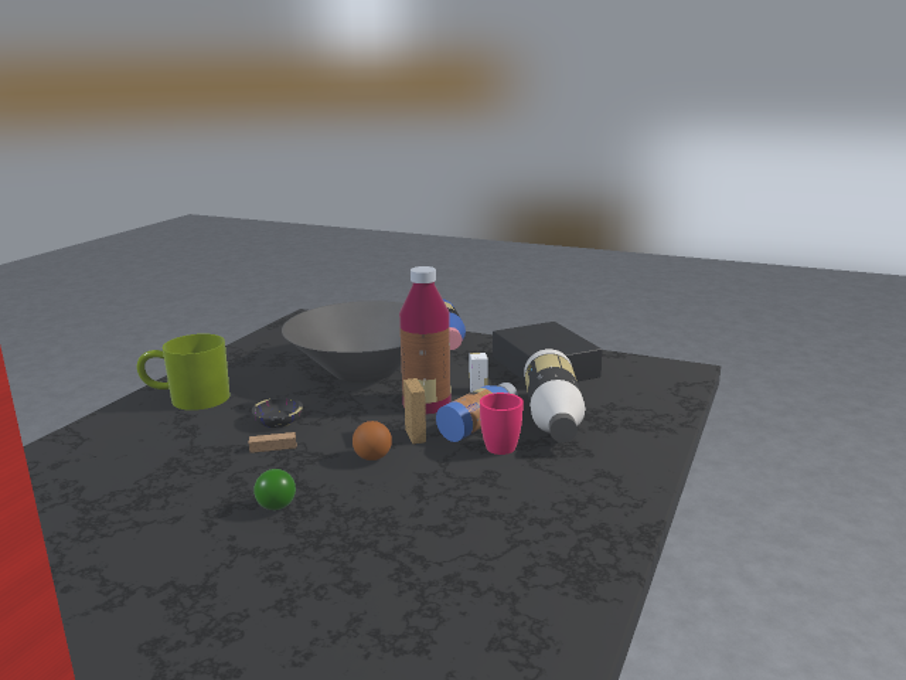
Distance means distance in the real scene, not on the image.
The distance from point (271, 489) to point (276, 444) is 14.0 cm.
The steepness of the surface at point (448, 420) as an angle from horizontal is 90°.
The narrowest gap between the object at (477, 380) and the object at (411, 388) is 11.3 cm.
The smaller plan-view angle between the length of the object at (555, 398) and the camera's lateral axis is 89°.
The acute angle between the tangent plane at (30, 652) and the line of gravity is 0°.
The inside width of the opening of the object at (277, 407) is 5.3 cm.
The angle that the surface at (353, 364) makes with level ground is 46°.
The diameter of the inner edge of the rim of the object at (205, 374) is 7.1 cm.
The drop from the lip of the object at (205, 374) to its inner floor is 7.2 cm.
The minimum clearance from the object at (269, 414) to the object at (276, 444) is 3.3 cm.
